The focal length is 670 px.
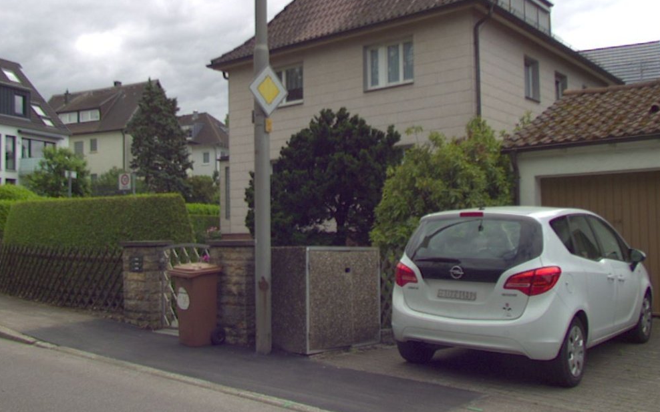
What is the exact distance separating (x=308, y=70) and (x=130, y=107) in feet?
129

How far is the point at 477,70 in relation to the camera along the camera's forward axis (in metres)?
16.9

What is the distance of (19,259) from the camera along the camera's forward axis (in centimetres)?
1259

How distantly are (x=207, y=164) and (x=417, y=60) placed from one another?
52.5 metres

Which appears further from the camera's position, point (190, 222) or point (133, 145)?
point (133, 145)

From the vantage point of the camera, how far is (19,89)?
4419cm

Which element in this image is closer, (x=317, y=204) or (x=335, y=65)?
(x=317, y=204)

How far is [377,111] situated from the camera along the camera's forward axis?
18.3m

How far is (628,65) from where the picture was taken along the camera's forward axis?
1460 inches

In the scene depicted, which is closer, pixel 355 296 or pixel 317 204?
pixel 355 296

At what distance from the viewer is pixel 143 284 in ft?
28.2

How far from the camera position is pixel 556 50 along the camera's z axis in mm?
21079

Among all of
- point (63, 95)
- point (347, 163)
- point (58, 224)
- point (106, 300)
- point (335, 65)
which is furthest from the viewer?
point (63, 95)

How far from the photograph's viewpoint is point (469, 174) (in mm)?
10193

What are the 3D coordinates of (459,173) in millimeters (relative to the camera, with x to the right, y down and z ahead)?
(1948, -491, 10478)

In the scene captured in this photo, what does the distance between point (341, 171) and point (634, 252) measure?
6492 mm

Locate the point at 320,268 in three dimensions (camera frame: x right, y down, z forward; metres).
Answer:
(-0.12, 0.65, 7.22)

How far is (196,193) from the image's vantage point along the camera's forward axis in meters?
54.8

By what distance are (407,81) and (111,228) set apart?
33.1ft

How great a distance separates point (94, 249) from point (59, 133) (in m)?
40.4

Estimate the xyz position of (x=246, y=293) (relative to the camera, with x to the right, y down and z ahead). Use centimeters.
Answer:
(-97, 97, 758)

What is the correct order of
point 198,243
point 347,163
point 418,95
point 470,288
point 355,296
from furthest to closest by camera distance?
point 418,95
point 347,163
point 198,243
point 355,296
point 470,288

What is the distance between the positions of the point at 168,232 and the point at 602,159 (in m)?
6.55
